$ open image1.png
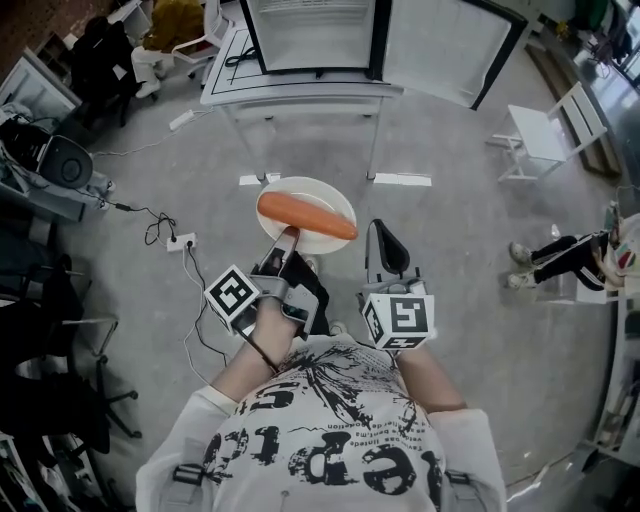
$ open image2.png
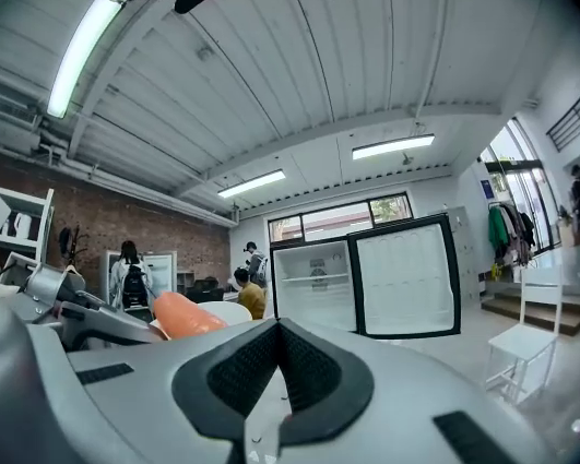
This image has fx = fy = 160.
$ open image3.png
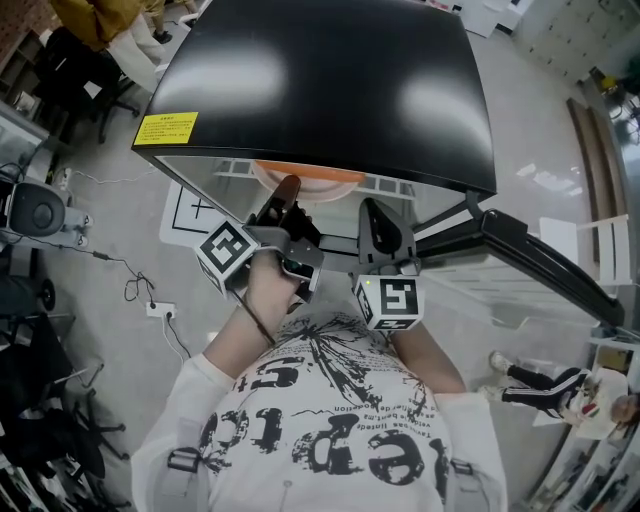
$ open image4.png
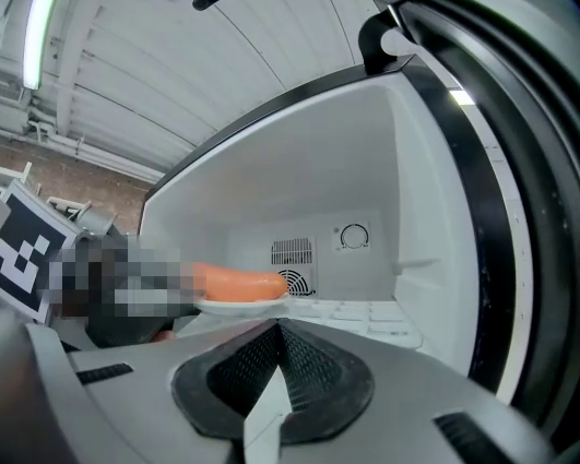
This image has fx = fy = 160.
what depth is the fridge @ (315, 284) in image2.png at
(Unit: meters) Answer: 0.95 m
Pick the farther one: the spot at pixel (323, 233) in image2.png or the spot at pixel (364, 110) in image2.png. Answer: The spot at pixel (323, 233) in image2.png
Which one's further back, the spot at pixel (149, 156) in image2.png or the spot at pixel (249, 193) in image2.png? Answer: The spot at pixel (249, 193) in image2.png
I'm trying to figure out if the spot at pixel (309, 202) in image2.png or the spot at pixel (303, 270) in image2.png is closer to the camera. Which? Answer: The spot at pixel (303, 270) in image2.png
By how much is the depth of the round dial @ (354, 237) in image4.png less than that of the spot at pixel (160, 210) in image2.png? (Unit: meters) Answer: 2.31 m
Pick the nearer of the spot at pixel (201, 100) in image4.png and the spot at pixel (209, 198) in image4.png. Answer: The spot at pixel (209, 198) in image4.png
